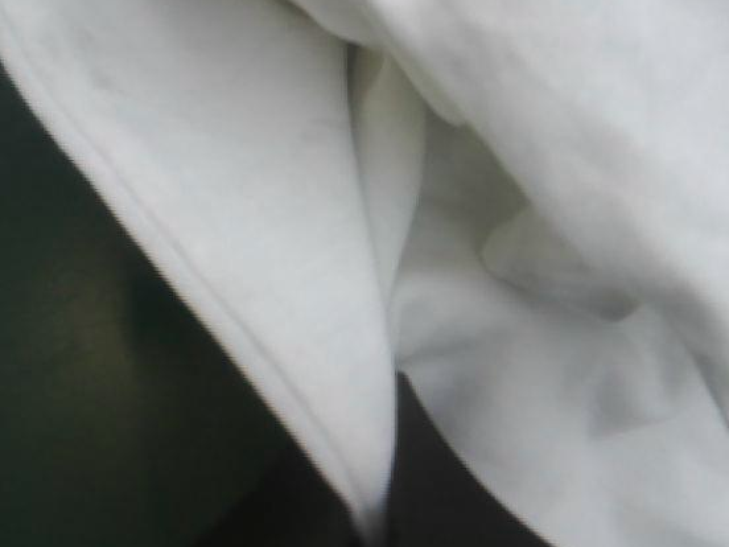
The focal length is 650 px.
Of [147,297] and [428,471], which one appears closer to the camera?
[428,471]

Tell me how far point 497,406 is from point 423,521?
65mm

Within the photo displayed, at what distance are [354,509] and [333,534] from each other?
0.014m

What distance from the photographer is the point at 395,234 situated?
4.89 inches

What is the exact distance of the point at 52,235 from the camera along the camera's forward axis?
12.9 cm

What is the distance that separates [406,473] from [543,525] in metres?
0.066

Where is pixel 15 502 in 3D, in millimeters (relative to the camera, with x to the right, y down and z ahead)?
(-74, 49, 142)

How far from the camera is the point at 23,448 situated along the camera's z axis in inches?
5.50

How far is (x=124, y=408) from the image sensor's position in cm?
13.9

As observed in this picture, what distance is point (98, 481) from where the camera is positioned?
14.2cm

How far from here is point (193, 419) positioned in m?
0.140

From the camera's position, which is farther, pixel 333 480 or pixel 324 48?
pixel 324 48

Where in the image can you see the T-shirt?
(383, 361)

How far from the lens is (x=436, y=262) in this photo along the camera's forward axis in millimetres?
130

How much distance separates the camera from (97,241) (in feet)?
0.426

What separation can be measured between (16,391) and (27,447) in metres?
0.012

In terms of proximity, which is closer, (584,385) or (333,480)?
(333,480)

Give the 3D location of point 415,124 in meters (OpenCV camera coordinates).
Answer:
(0.010, -0.028, 0.122)
